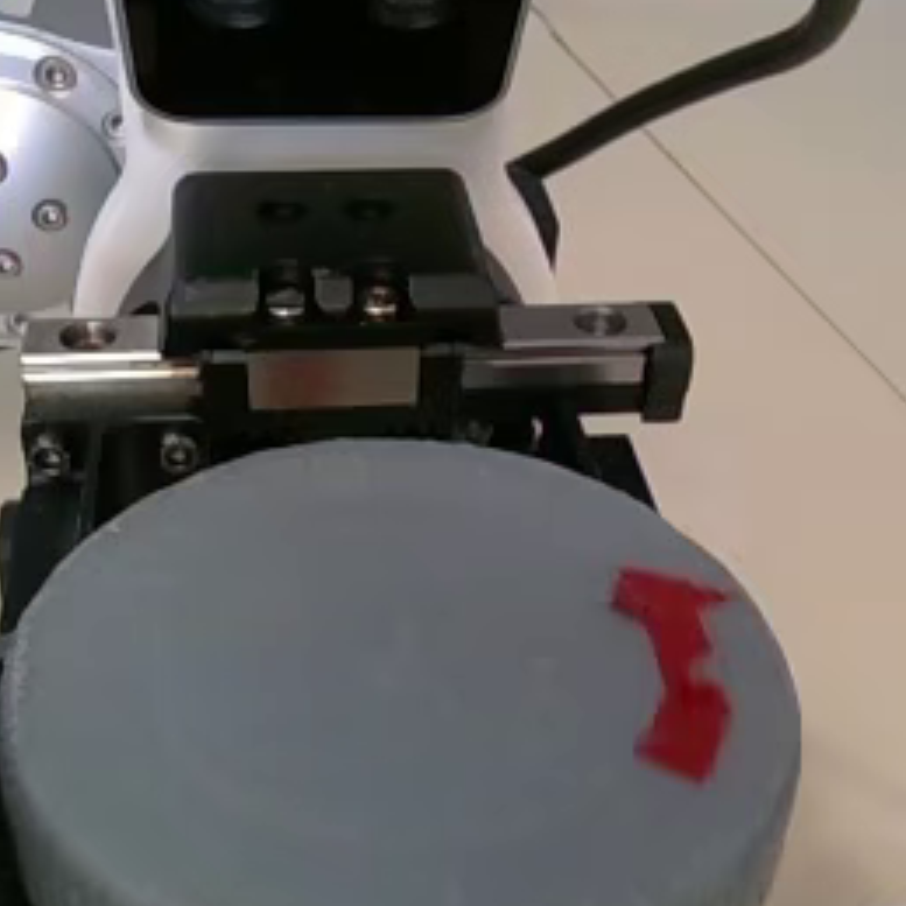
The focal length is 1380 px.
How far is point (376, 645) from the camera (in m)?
0.09
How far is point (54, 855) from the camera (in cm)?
7.5
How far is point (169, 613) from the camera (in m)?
0.09
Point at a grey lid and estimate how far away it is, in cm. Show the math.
Position in the image: (351, 834)
Edge pixels: (1, 762), (795, 762)
Apparent size = 795 - 1 = 794 px
Physical size: about 4.6 cm
Distance = focal length * physical size / apparent size = 1380 * 4.6 / 794 = 8.0 cm
